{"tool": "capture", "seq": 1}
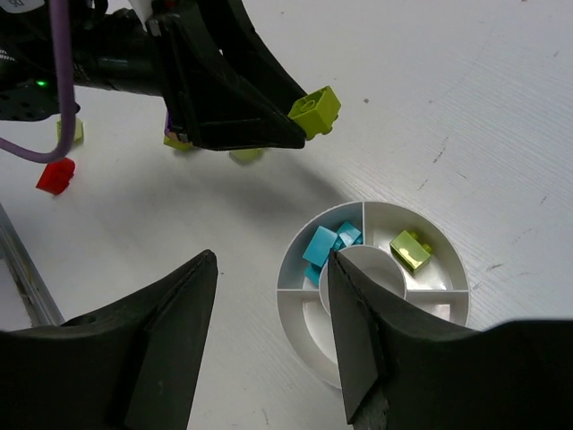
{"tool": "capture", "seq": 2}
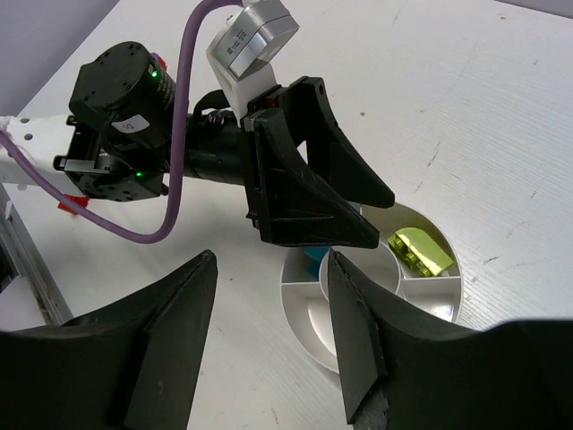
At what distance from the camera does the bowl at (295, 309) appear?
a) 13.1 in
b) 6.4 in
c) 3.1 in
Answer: a)
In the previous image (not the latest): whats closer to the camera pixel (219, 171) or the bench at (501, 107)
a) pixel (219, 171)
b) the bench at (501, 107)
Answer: b)
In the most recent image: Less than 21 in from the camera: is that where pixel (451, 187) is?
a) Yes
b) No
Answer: a)
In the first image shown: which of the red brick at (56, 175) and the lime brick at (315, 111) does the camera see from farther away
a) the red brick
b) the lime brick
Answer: a)
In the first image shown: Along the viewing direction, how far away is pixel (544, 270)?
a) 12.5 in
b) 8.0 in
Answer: a)
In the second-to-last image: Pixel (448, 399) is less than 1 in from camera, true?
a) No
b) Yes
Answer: a)
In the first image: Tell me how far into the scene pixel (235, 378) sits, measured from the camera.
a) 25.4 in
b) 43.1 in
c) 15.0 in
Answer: c)
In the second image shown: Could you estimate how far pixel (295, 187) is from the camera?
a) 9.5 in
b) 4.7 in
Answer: a)
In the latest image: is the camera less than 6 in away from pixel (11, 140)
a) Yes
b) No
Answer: b)
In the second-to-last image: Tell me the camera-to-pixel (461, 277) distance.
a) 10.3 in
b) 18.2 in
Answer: a)
